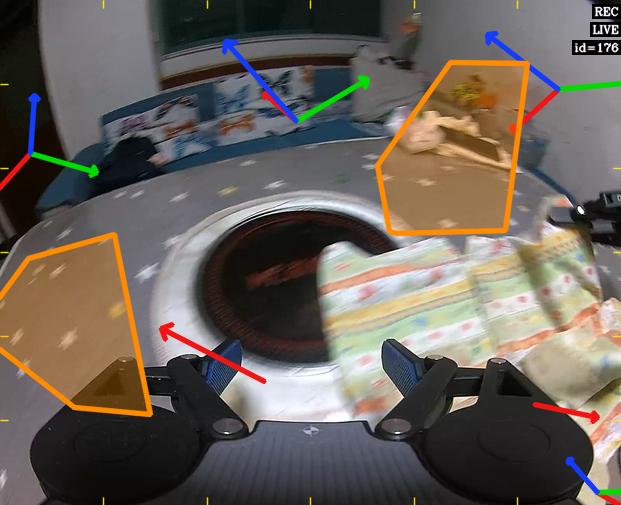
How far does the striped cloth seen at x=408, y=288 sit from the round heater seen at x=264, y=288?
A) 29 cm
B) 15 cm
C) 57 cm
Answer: B) 15 cm
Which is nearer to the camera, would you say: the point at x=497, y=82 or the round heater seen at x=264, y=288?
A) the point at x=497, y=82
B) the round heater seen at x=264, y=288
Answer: B) the round heater seen at x=264, y=288
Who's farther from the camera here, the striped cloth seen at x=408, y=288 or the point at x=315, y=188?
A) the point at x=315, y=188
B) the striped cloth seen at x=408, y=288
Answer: A) the point at x=315, y=188
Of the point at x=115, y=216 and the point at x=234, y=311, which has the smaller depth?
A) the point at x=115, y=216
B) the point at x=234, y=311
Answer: B) the point at x=234, y=311
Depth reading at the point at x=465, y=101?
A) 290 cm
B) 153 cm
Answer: B) 153 cm
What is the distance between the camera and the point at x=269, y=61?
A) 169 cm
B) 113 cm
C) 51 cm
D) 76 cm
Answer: A) 169 cm
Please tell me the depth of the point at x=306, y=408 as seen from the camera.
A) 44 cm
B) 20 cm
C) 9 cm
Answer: B) 20 cm
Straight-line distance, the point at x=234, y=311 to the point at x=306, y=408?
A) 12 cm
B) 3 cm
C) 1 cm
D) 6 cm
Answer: A) 12 cm
